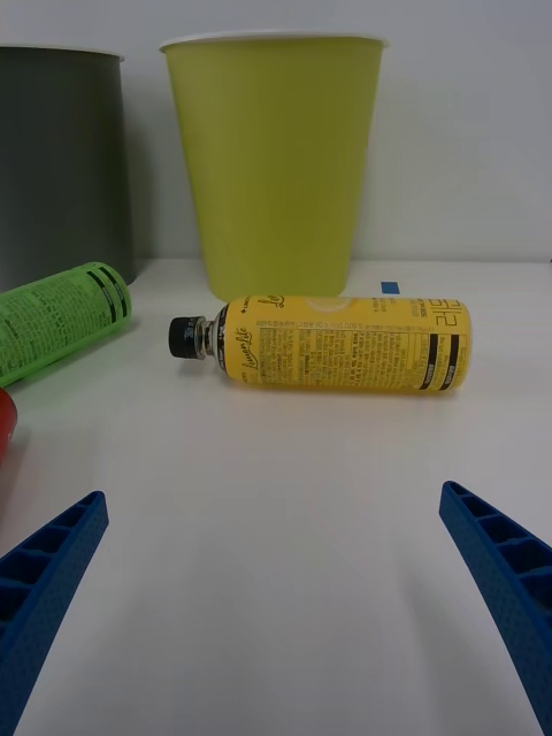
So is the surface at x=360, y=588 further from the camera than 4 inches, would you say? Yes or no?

Yes

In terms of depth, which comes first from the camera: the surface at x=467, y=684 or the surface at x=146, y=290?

Checking the surface at x=467, y=684 against the surface at x=146, y=290, the one with less depth is the surface at x=467, y=684.

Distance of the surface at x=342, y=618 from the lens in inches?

The depth at the surface at x=342, y=618 is 7.3 inches.

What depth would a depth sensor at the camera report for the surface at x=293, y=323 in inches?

The surface at x=293, y=323 lies at roughly 11.8 inches from the camera.

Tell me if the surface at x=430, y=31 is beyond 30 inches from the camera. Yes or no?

No

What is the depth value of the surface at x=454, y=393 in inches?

The surface at x=454, y=393 has a depth from the camera of 12.8 inches.

